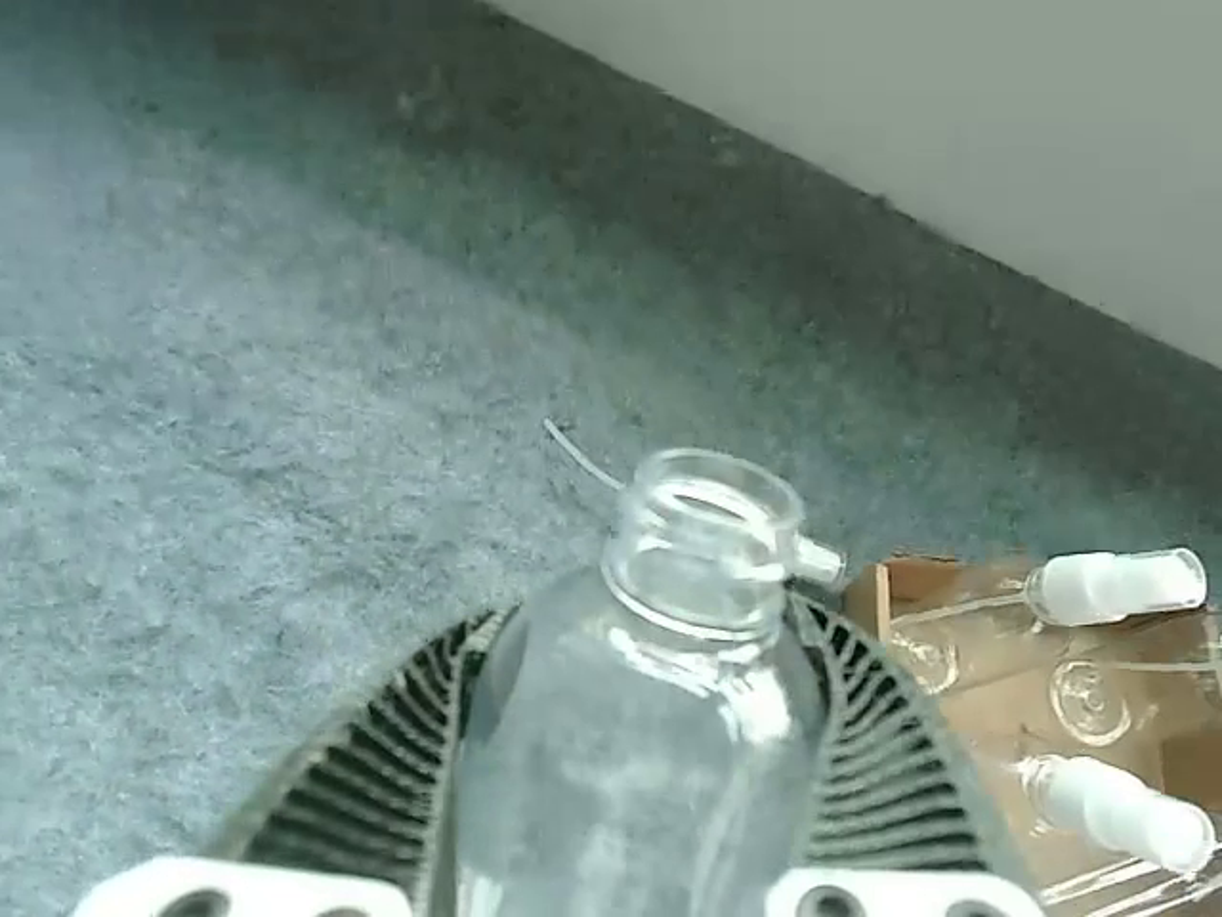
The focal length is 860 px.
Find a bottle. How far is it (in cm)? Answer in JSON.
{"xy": [659, 673], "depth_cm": 10.9}
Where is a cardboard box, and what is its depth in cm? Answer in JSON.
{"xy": [1003, 715], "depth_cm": 37.1}
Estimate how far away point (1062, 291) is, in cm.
47.0
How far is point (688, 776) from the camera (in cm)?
10.7
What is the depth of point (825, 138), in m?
0.468
